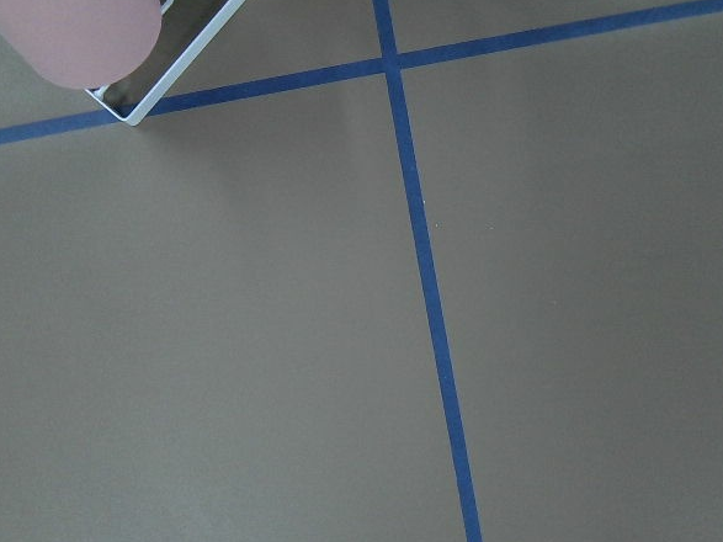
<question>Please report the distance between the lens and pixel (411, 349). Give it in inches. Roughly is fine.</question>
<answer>Roughly 15 in.</answer>
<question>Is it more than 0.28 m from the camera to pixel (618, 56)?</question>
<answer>Yes.</answer>
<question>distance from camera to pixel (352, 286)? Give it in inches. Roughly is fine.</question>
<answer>Roughly 15 in.</answer>
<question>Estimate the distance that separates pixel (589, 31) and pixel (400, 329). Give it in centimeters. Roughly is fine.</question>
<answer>Roughly 22 cm.</answer>
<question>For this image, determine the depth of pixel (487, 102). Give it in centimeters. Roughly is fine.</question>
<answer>Roughly 37 cm.</answer>
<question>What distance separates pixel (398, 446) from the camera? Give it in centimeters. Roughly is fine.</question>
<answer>Roughly 37 cm.</answer>
